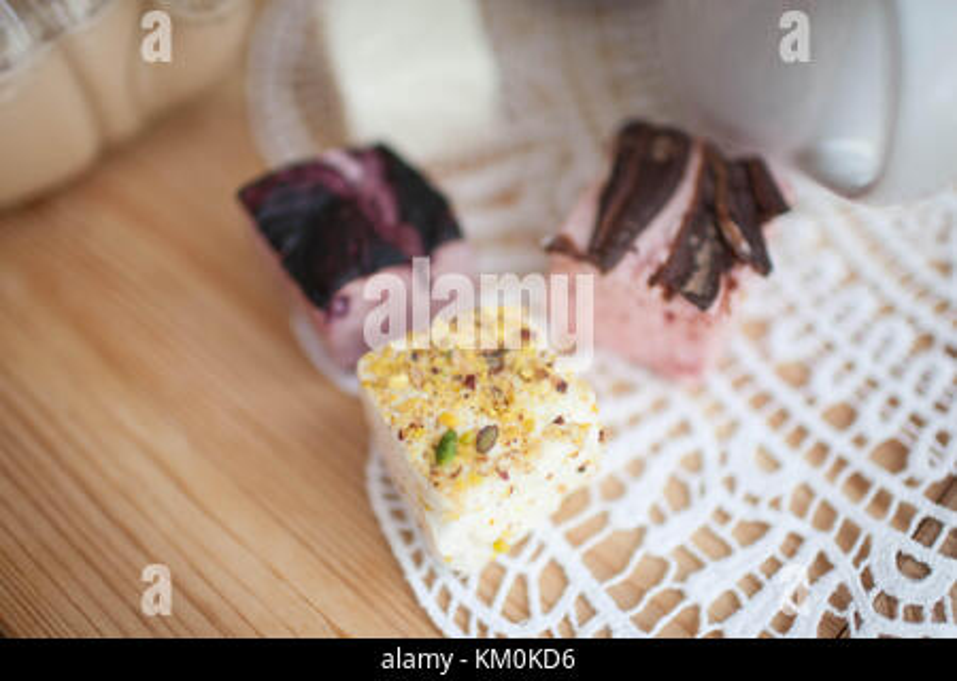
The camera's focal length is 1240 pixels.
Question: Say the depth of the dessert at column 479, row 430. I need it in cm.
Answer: 20.2 cm

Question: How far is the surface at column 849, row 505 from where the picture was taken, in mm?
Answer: 219 mm

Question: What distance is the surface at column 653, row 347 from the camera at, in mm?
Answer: 233 mm

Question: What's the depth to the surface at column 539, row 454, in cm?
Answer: 20.2 cm

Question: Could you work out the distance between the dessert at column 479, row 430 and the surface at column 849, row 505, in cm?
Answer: 6.9 cm

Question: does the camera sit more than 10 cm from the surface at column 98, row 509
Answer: yes

